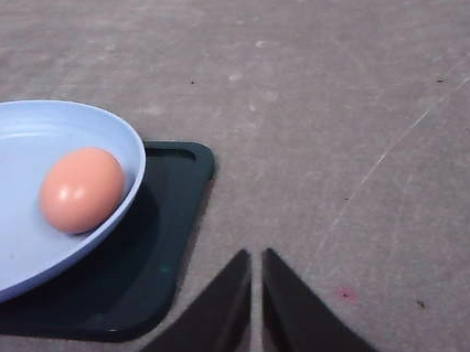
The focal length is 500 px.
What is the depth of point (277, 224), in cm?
30.4
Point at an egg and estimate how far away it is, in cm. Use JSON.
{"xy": [82, 187], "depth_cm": 27.9}
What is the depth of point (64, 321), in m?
0.248
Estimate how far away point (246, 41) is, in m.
0.553
